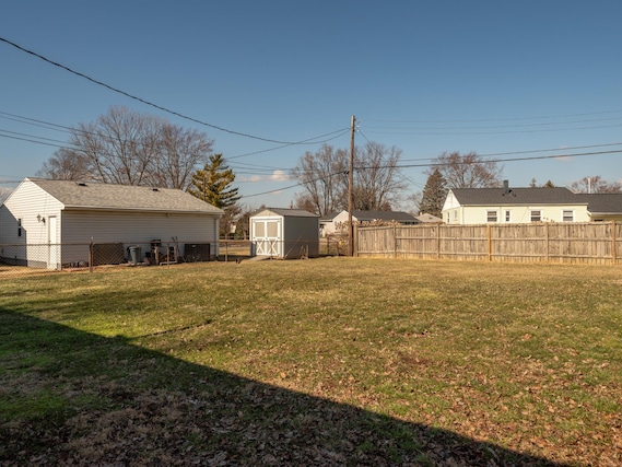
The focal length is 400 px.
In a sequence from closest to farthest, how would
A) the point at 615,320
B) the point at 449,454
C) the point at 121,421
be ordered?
the point at 449,454 < the point at 121,421 < the point at 615,320

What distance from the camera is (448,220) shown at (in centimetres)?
3573

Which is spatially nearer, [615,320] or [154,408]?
[154,408]

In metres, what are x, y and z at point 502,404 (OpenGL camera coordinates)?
(1.74, -1.55, -3.65)

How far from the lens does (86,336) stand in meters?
6.02

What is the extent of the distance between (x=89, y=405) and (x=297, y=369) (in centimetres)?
209

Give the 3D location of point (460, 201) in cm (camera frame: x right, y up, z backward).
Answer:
(1165, 246, -3122)

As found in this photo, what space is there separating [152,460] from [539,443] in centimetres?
282

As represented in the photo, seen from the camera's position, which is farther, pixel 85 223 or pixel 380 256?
pixel 380 256

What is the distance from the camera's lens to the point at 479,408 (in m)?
3.57

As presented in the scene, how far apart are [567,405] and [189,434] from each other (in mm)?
3296

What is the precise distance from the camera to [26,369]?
4581mm

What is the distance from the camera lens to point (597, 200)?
30.9 meters

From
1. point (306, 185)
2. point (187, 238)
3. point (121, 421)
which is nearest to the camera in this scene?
point (121, 421)

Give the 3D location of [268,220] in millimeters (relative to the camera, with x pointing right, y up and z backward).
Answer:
(-2486, 765, -23533)

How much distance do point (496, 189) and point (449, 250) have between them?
49.4 feet

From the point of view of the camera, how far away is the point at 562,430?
3181 millimetres

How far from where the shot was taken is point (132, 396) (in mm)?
3883

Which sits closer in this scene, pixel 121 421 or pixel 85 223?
pixel 121 421

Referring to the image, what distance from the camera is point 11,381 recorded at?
4221mm

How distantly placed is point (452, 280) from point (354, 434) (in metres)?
9.74

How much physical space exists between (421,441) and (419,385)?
1.09 meters

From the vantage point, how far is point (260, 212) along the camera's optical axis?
2399 centimetres
